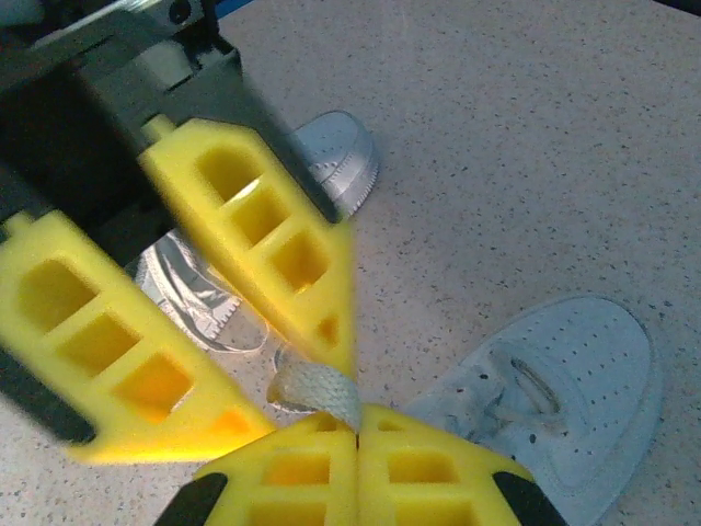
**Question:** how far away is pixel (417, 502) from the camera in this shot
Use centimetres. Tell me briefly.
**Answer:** I'd say 5.9 centimetres.

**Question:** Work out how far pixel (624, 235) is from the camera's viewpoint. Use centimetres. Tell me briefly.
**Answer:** I'd say 29.2 centimetres.

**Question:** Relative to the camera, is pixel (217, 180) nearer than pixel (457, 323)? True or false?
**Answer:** true

